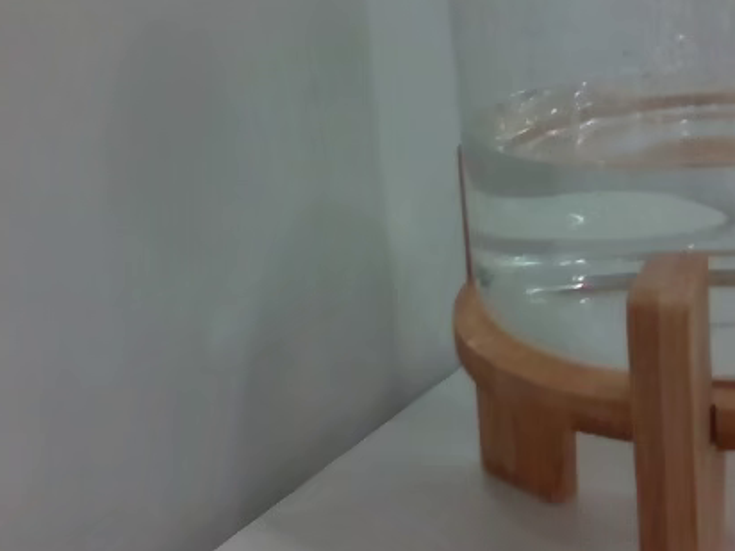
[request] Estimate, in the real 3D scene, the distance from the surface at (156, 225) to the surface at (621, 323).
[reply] The 3D distance between the surface at (156, 225) and the surface at (621, 323) comes to 17.1 cm.
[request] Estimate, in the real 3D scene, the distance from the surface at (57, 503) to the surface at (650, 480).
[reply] The 3D distance between the surface at (57, 503) and the surface at (650, 480) comes to 20.4 cm.
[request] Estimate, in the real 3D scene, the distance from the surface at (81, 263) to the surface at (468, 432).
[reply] The 3D distance between the surface at (81, 263) and the surface at (468, 432) comes to 20.1 cm.
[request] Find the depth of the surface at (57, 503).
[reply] The picture puts the surface at (57, 503) at a depth of 36.9 cm.
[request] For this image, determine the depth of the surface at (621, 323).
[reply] The depth of the surface at (621, 323) is 29.5 cm.
